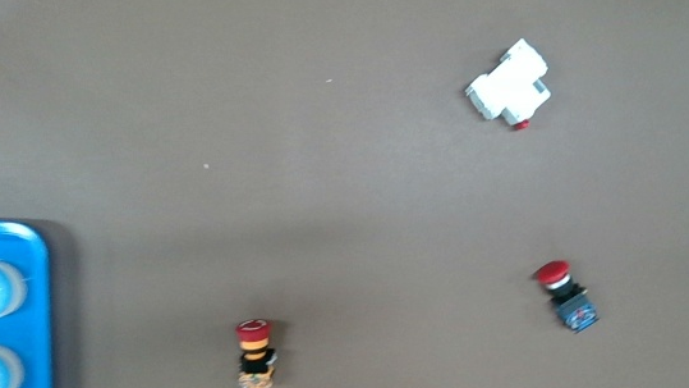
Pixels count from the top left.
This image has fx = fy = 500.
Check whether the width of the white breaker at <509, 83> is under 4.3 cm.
No.
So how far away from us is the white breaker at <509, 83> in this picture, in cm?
52 cm.
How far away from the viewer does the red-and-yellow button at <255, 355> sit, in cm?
55 cm.
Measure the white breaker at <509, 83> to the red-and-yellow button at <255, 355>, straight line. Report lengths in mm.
403 mm.
